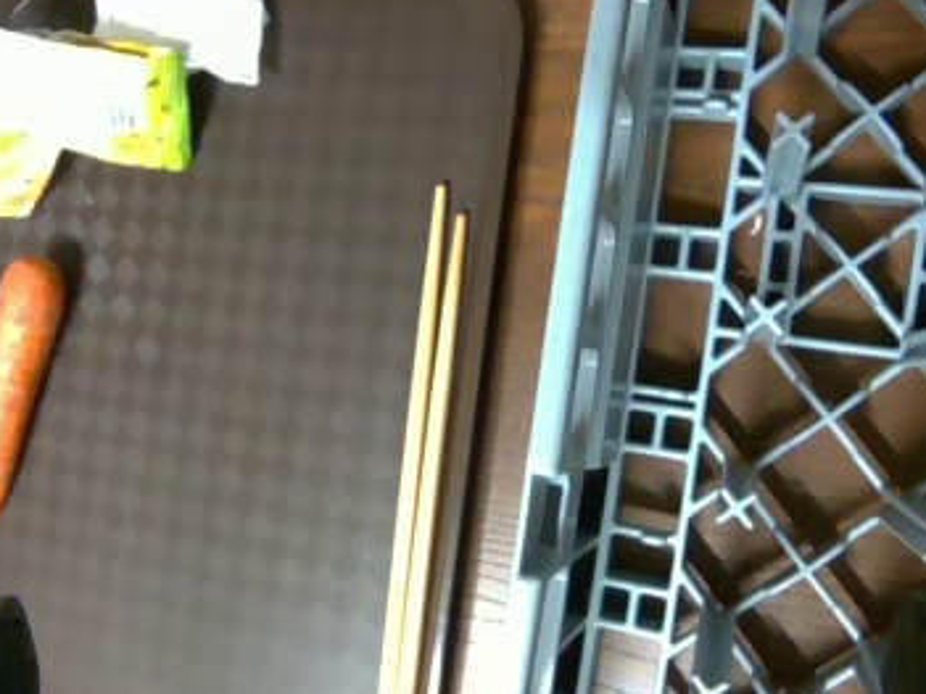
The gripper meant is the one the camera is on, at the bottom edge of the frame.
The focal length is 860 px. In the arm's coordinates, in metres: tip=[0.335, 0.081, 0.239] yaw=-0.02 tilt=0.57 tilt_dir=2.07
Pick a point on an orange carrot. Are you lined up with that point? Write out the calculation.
Orange carrot: at (30, 307)
Where the gripper would land: (667, 486)
Gap right in the picture ≈ -0.286 m
Gap up in the picture ≈ 0.074 m
Picture right, in the arm's axes = (cos(yaw), sin(yaw)) = (cos(-0.02), sin(-0.02)) = (1.000, -0.020)
Picture up, in the arm's axes = (-sin(yaw), cos(yaw)) = (0.020, 1.000)
Move = gap right × picture right + gap up × picture up = -0.286 × (1.000, -0.020) + 0.074 × (0.020, 1.000) = (-0.285, 0.080) m
Target = tip + move = (0.335, 0.081) + (-0.285, 0.080) = (0.050, 0.161) m
Distance to move = √((-0.285)² + 0.080²) = 0.296 m
Lined up (within 0.02 m)? 0.296 ≥ 0.02, so no
